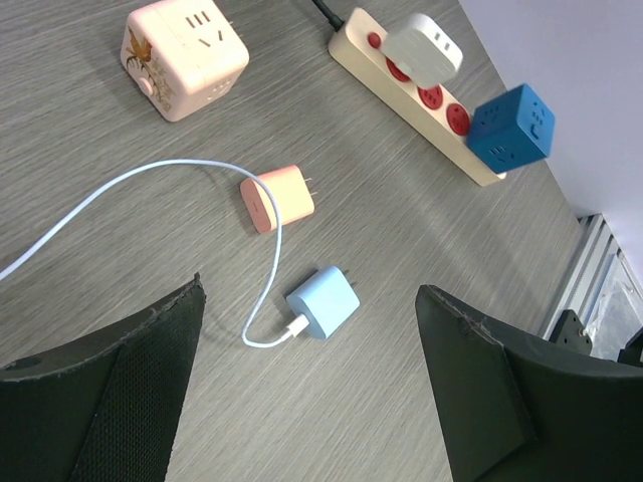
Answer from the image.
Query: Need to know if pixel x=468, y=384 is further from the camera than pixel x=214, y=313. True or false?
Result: false
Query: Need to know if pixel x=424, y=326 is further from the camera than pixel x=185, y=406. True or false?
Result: false
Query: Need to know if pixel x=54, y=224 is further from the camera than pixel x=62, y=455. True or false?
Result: true
